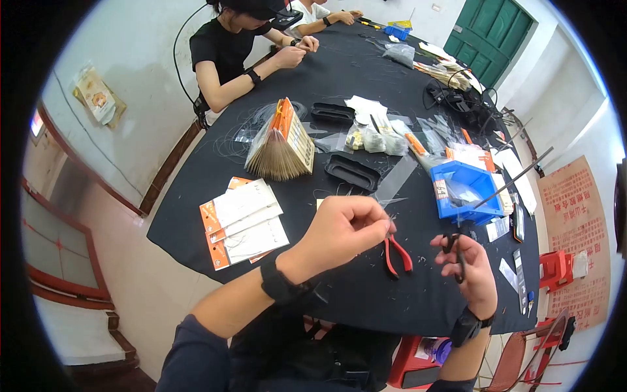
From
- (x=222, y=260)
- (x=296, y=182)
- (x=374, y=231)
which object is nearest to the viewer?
(x=374, y=231)

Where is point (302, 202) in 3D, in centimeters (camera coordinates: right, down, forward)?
(-4.3, -1.2, 37.4)

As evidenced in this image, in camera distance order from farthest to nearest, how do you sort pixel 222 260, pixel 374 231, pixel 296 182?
pixel 296 182, pixel 222 260, pixel 374 231

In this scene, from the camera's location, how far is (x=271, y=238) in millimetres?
336

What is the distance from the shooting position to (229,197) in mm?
347

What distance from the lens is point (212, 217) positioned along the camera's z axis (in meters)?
0.321

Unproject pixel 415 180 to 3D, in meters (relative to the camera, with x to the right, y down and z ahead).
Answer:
(0.210, -0.068, 0.434)

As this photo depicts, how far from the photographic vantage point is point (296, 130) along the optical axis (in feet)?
1.065

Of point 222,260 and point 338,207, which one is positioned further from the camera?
point 222,260

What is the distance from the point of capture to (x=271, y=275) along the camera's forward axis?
0.736 feet

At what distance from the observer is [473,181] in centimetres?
41.4

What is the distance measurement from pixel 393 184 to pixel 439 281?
0.231 m

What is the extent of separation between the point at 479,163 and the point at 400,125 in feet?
0.961

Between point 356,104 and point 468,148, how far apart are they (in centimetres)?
39.1

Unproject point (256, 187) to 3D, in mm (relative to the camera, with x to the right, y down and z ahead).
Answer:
(-131, -41, 365)

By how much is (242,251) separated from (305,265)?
0.150m

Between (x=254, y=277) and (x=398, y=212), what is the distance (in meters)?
0.298

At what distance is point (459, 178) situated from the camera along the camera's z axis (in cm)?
42.5

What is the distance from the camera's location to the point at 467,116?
548 mm

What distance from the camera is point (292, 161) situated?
0.348 metres

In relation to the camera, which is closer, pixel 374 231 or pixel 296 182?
pixel 374 231

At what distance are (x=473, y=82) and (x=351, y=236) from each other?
1332 millimetres
